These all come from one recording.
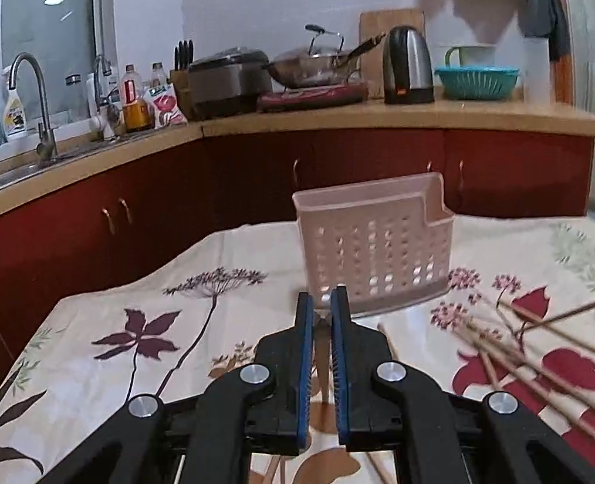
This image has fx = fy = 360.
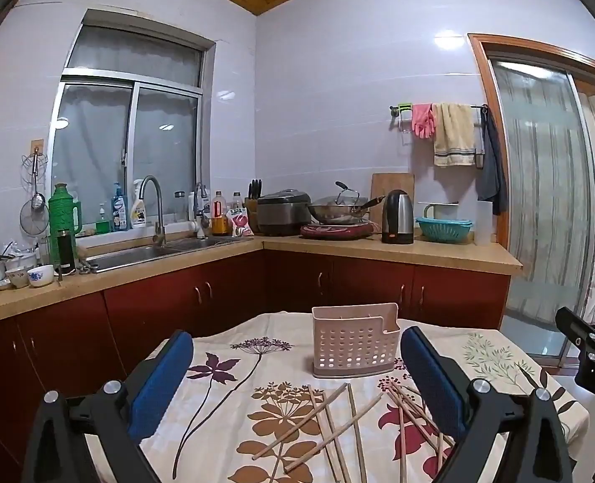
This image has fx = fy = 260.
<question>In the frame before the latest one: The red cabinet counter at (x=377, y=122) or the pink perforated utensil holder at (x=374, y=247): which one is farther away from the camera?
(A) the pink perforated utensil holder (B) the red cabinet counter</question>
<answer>(B) the red cabinet counter</answer>
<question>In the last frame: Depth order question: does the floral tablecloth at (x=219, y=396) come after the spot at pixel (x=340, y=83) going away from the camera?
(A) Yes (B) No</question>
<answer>(B) No</answer>
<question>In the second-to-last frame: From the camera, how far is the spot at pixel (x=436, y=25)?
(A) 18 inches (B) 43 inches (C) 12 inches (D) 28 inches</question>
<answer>(B) 43 inches</answer>
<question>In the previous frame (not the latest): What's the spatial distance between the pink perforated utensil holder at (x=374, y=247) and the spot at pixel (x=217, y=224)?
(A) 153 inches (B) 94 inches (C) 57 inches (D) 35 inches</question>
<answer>(D) 35 inches</answer>
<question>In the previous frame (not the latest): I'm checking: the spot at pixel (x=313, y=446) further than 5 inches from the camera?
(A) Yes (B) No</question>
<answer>(A) Yes</answer>
